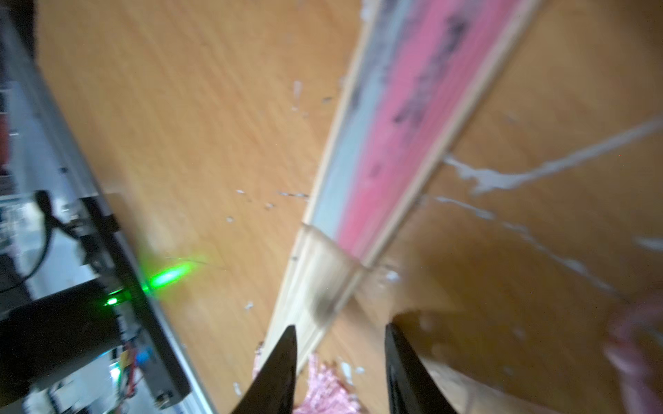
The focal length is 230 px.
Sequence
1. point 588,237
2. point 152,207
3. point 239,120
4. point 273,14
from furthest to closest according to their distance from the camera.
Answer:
point 152,207
point 239,120
point 273,14
point 588,237

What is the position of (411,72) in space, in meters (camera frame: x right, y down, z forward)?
(0.026, -0.040, 0.074)

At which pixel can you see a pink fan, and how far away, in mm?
[406,118], 78 mm

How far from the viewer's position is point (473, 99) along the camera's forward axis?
68 millimetres

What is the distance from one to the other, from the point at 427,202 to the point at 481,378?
63 mm

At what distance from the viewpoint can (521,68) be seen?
2.44 inches

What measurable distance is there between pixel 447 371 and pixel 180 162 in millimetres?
176

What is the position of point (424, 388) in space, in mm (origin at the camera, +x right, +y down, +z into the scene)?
(25, 46, 63)

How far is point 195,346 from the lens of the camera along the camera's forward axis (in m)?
0.190

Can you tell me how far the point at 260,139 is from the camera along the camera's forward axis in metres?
0.113

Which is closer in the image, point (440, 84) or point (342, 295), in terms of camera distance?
point (440, 84)

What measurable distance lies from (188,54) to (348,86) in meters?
0.100

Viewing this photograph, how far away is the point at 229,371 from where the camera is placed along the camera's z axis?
0.561 ft

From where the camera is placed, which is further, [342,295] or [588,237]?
[342,295]

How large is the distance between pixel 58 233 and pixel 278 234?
27.9 centimetres

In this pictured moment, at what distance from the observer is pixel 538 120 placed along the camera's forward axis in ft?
0.205

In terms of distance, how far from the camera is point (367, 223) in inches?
3.62

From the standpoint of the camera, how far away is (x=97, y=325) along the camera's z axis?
0.192m
